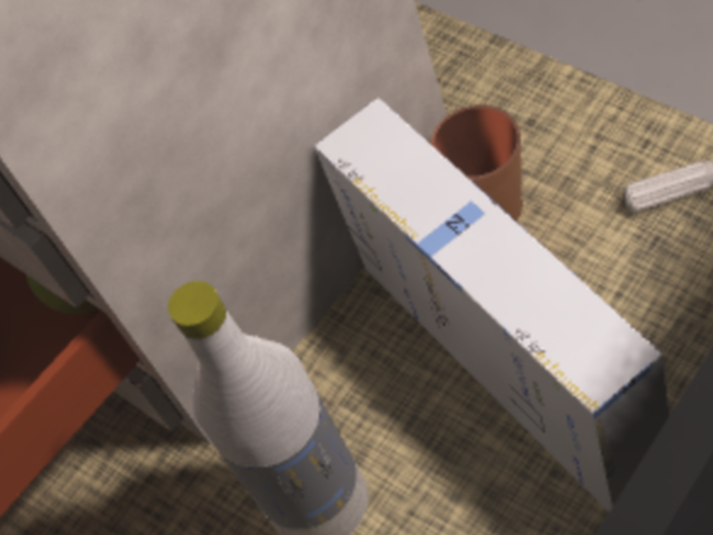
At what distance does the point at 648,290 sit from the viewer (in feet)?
3.819

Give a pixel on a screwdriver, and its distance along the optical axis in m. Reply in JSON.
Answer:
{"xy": [682, 183], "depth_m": 1.183}

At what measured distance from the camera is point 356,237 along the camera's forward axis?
117.9cm

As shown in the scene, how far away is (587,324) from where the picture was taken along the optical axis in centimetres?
96.2

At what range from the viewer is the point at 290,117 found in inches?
41.63

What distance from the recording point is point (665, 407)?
100.0 centimetres

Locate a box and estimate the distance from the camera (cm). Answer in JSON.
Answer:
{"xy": [497, 300], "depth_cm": 98.7}

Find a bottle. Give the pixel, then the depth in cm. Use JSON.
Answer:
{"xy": [268, 424], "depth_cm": 95.5}
